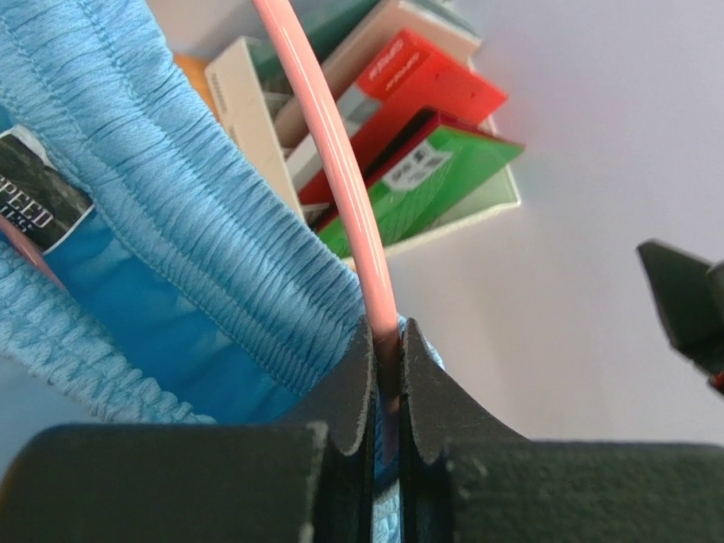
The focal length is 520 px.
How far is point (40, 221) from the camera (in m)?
0.140
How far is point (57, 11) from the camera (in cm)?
13.2
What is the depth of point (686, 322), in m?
0.346
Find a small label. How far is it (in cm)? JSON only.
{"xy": [10, 175], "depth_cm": 13.7}
